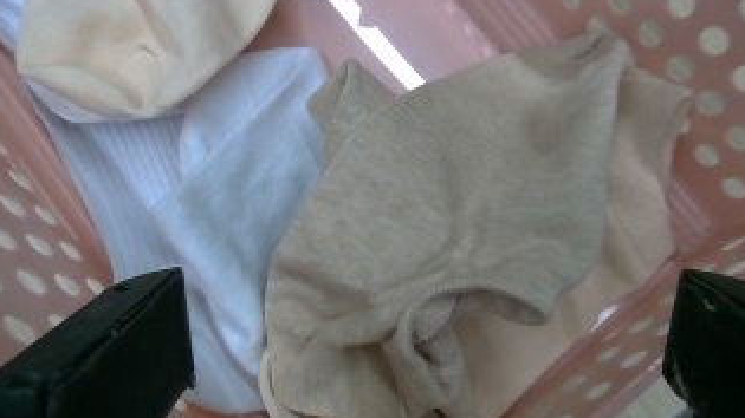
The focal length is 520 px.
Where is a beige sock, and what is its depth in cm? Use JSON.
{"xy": [457, 220], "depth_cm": 15.7}
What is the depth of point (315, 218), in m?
0.158
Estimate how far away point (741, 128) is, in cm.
16.3
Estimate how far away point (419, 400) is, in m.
0.158
